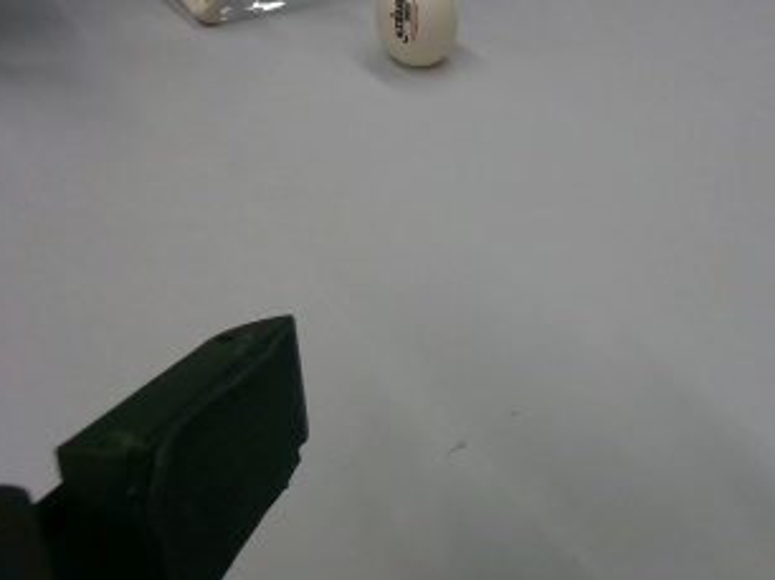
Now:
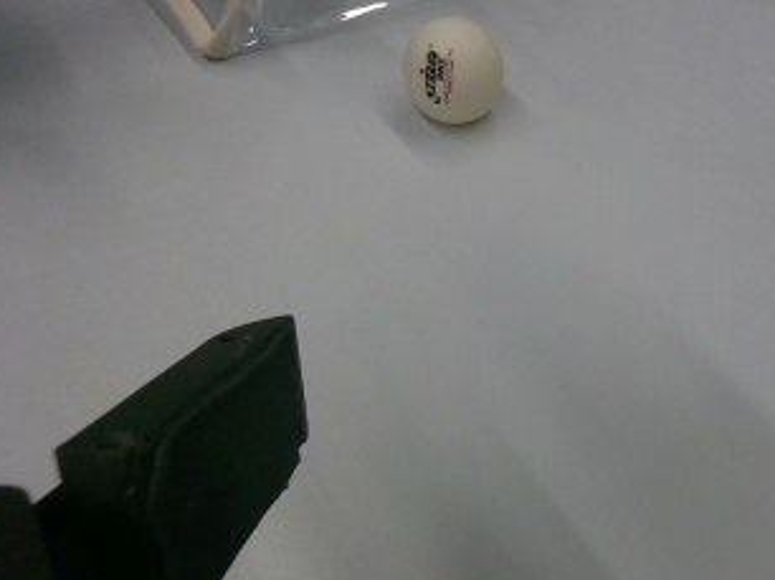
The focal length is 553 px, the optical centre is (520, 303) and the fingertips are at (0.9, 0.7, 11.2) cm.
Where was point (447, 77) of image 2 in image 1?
[413, 18]
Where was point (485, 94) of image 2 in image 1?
[444, 38]
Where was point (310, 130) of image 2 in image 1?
[296, 71]
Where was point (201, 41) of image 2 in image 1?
[195, 9]
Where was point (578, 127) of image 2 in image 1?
[523, 70]
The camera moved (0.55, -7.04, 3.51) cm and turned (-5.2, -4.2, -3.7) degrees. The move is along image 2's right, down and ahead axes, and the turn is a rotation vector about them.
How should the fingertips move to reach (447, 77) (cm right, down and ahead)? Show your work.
Match in image 1: (413, 18)
Lens distortion: small
With the camera's turn undone = (413, 18) rotated by (5.2, 4.2, 3.7) degrees = (471, -51)
Shift in y = -51 - 77 = -128 px
Pixels from centre = -51 - 303 = -354 px
Depth = (focal length * move down - pixels from centre * move ahead) / shift = (553 * (-7.04) - (-354) * 3.51) / (-128) = (-3893.12 - (-1242.54)) / (-128) = -2650.58 / (-128) = 20.7 cm
Right of the camera = (x - centre x) * depth / focal length = (447 - 520) * 20.7 / 553 = -2.7 cm
Down from the camera = (y - centre y) * depth / focal length = (77 - 303) * 20.7 / 553 = -8.5 cm
Offset = (right, down, depth) - fingertips = (-2.7, -8.5, 20.7) - (0.9, 0.7, 11.2) = (-3.6, -9.2, 9.5) cm
Between the fingers? no
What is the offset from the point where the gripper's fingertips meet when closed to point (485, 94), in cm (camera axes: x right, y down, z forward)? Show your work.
Match in image 1: (444, 38)
Lens distortion: small
With the camera's turn undone = (444, 38) rotated by (5.2, 4.2, 3.7) degrees = (502, -28)
Shift in y = -28 - 94 = -122 px
Pixels from centre = -28 - 303 = -331 px
Depth = (focal length * move down - pixels from centre * move ahead) / shift = (553 * (-7.04) - (-331) * 3.51) / (-122) = (-3893.12 - (-1161.81)) / (-122) = -2731.31 / (-122) = 22.4 cm
Right of the camera = (x - centre x) * depth / focal length = (485 - 520) * 22.4 / 553 = -1.4 cm
Down from the camera = (y - centre y) * depth / focal length = (94 - 303) * 22.4 / 553 = -8.5 cm
Offset = (right, down, depth) - fingertips = (-1.4, -8.5, 22.4) - (0.9, 0.7, 11.2) = (-2.3, -9.2, 11.2) cm
Between the fingers? no
